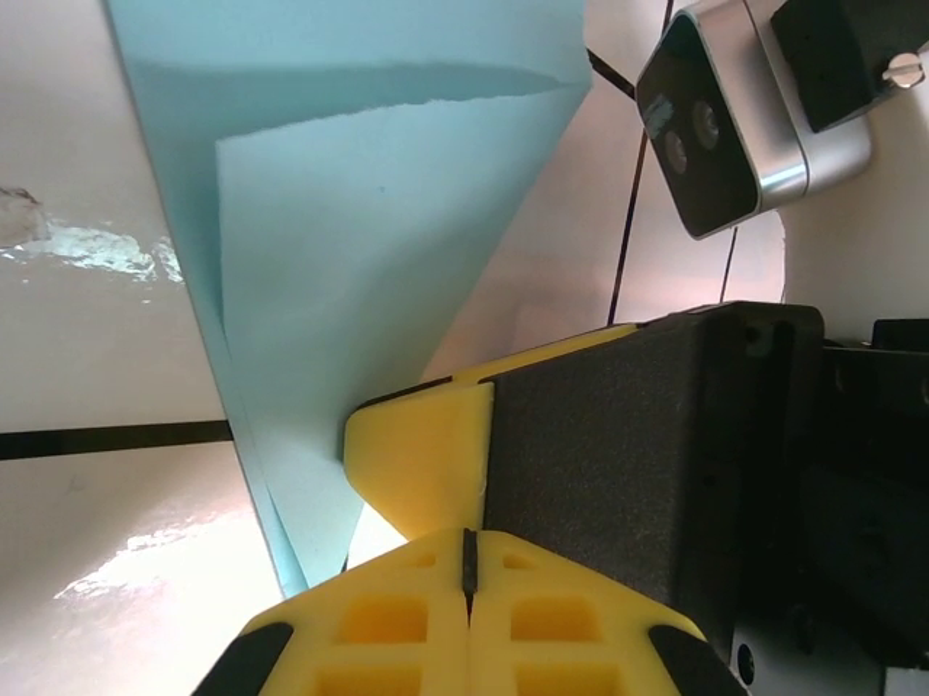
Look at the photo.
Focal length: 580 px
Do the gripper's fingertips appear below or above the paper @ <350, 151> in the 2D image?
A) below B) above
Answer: A)
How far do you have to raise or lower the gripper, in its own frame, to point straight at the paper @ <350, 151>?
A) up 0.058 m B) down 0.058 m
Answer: A)
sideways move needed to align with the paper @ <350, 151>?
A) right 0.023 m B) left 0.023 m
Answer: B)
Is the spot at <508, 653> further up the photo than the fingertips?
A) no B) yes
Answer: A)
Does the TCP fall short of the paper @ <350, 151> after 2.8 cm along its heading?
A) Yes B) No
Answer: A)
